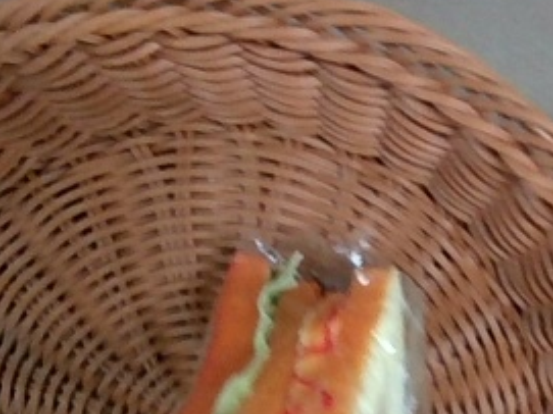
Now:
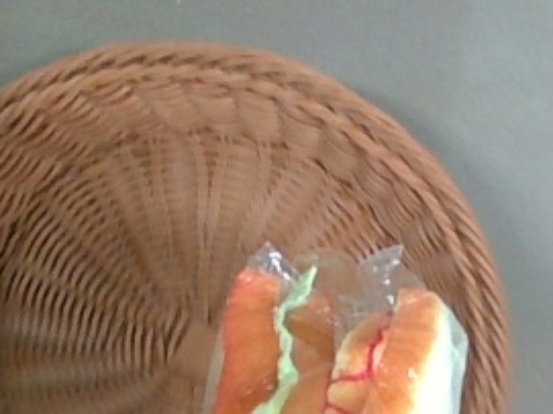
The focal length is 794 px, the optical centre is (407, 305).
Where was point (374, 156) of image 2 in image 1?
[536, 193]
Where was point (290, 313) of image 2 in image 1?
moved
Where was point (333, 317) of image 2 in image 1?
moved
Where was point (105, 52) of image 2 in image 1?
out of view
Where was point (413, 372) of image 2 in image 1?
moved
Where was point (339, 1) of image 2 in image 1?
out of view
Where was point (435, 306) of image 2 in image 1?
moved
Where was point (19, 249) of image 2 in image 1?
out of view
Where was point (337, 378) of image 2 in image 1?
moved
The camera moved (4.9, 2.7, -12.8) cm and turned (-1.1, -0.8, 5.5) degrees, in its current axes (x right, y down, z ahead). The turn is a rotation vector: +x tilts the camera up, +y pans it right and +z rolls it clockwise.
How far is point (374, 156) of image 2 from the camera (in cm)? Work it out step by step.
Same point in image 1: (536, 193)
Lens distortion: small
Without the rotation = (536, 193) rotated by (1.1, 0.8, -5.5) degrees = (536, 165)
Shift in x = 536 − 374 = 162 px
Pixels from centre = 536 − 407 = 129 px
Depth = (focal length × move right − pixels from centre × move ahead) ÷ shift = (794 × 4.9 − 129 × (-12.8)) ÷ 162 = (3890.6 − (-1651.2)) ÷ 162 = 5541.8 ÷ 162 = 34.2 cm
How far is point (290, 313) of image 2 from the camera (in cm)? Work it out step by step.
Same point in image 1: it moved, so can't triangulate
Depth ≈ 16.4 cm
